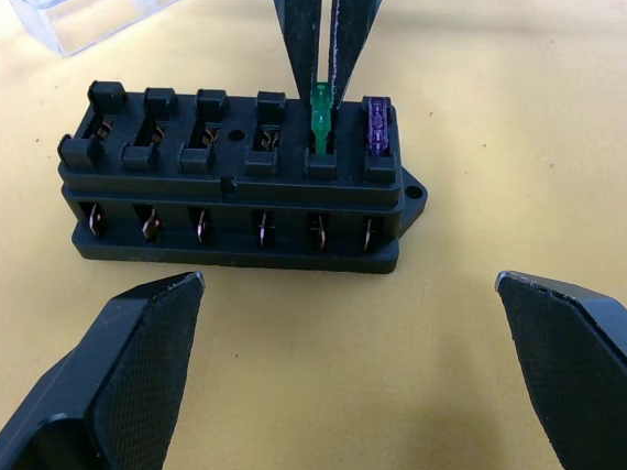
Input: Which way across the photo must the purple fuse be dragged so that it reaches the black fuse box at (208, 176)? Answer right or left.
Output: left
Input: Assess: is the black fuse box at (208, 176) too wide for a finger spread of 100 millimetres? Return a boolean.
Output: false
